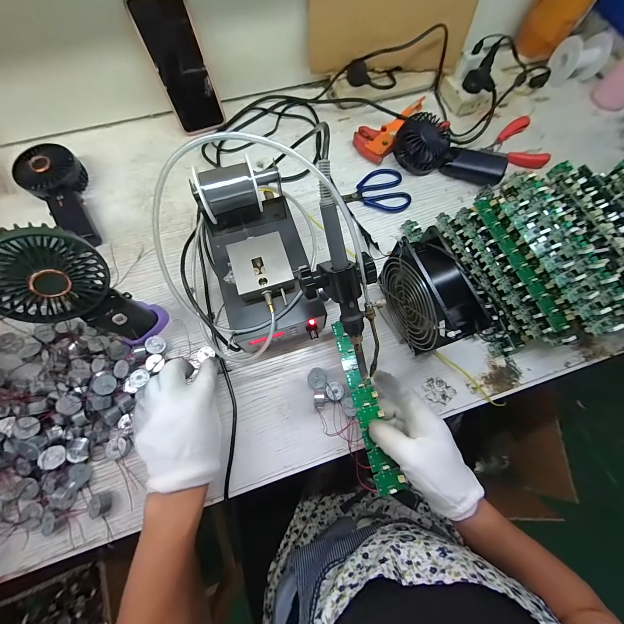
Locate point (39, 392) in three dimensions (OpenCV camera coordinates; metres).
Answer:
(-0.318, 0.094, 0.315)

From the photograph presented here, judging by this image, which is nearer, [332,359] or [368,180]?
[332,359]

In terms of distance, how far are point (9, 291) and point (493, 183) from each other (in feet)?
1.994

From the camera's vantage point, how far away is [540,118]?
0.492 meters

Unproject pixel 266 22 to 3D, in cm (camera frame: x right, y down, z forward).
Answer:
(-8.3, -52.4, 49.0)

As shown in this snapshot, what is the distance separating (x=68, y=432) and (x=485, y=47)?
2.793 ft

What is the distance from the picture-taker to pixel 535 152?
1.488 feet

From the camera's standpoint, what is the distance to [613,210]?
0.363 m

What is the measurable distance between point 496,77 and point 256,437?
2.372 ft

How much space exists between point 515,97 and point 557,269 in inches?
15.27

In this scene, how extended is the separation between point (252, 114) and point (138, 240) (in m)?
0.302

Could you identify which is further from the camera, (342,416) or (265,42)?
(265,42)

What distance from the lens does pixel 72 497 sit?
0.996ft

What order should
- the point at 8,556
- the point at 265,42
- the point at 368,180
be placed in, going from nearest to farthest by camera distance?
the point at 8,556 < the point at 368,180 < the point at 265,42

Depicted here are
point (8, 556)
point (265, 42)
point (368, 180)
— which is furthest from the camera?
point (265, 42)

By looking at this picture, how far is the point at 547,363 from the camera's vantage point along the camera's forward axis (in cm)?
36.4

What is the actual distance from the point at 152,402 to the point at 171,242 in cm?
25.9

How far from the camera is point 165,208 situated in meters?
0.437

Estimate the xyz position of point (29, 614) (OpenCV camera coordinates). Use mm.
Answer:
(-442, 473, 422)

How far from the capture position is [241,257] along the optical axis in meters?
0.305

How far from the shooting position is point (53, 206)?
39.8 cm

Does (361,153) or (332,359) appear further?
(361,153)

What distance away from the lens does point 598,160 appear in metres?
0.477
